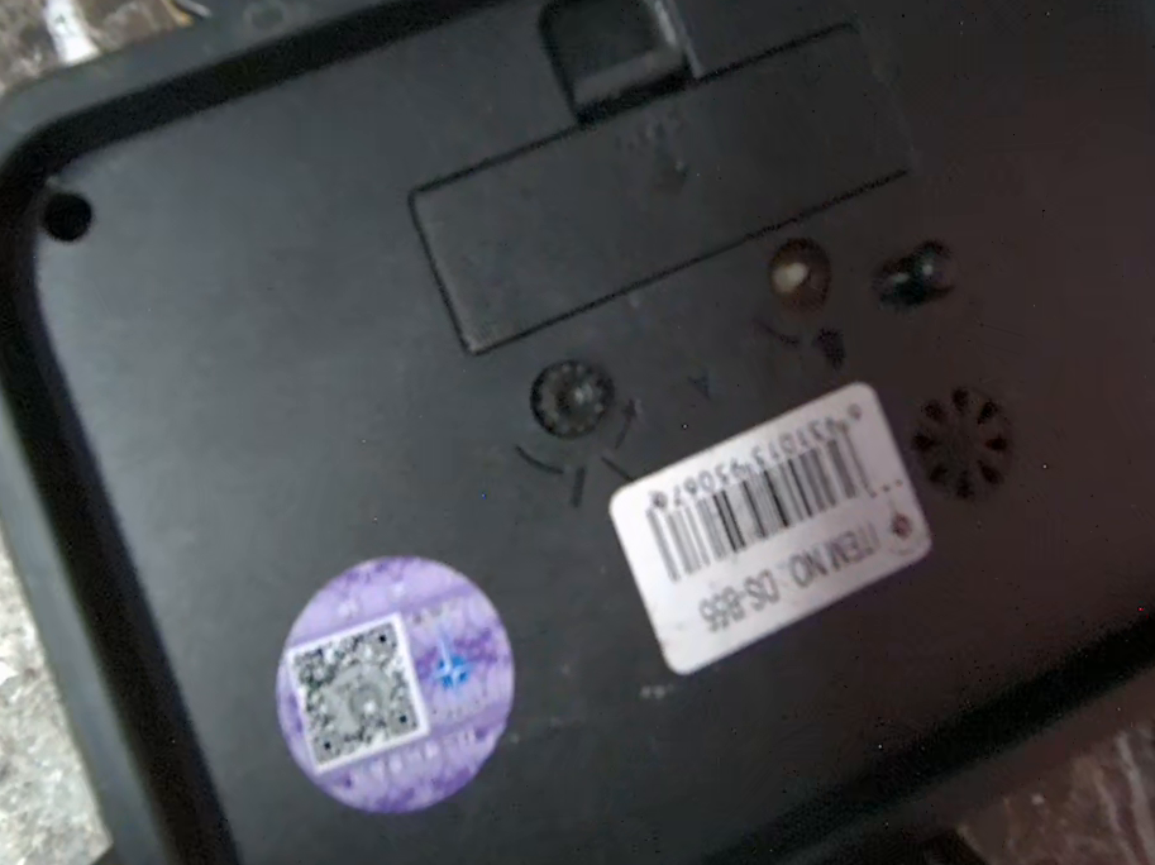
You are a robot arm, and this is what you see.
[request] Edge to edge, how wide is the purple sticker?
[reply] 2.3 cm
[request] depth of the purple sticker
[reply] 8.5 cm
